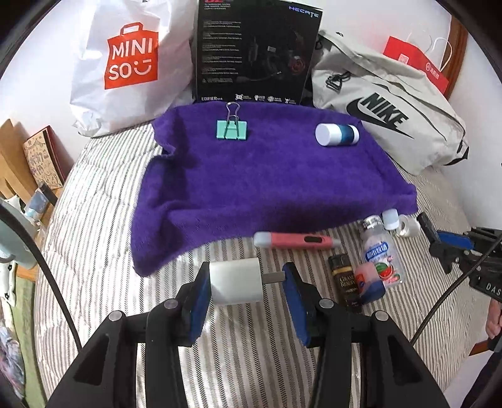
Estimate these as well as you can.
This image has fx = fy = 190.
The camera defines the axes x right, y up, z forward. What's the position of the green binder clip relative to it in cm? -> [-1.7, 12.4, 25.3]
